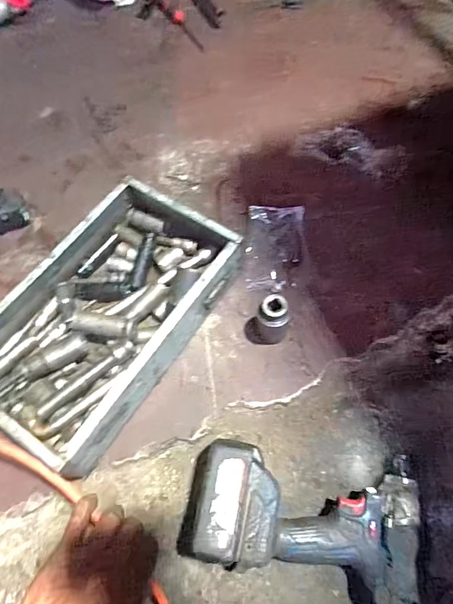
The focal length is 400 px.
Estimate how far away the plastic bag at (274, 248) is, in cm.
58.5
